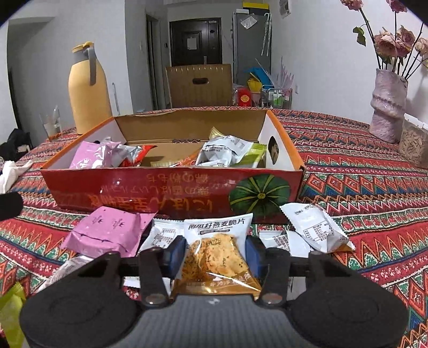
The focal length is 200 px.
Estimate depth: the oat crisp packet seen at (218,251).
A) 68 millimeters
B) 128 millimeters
B

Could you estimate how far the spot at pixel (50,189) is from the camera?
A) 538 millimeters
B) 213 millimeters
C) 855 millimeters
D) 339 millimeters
B

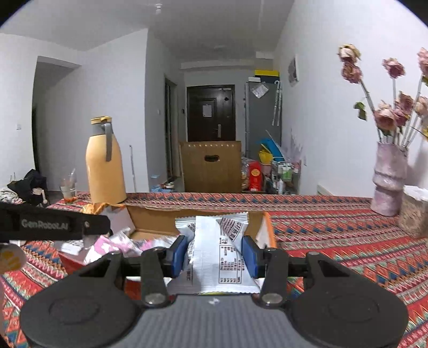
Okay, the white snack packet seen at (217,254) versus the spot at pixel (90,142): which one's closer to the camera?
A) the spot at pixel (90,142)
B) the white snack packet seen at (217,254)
B

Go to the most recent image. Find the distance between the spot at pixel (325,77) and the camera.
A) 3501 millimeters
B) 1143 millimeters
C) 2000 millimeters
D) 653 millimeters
B

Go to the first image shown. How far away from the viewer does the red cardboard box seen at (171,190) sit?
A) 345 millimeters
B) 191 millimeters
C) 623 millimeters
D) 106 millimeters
B

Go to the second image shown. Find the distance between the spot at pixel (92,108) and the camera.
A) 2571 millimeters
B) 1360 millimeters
A

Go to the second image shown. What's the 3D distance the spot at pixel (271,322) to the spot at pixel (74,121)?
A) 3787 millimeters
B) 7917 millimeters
A

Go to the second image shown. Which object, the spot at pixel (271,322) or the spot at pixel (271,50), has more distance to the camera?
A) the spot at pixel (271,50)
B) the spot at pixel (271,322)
A

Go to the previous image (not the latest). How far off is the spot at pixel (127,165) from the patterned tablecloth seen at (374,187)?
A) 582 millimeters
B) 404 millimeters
B

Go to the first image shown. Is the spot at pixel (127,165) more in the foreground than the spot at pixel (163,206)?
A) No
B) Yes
A

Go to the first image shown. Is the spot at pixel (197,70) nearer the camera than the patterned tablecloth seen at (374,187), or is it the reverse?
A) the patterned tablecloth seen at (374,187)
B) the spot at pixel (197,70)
A

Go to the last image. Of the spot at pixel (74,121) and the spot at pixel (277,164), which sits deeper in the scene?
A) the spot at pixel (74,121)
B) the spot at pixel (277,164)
A

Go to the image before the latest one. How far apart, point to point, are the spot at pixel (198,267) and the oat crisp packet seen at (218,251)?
16 millimeters

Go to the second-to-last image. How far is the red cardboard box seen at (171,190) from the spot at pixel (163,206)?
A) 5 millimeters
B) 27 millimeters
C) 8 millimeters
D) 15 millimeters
B

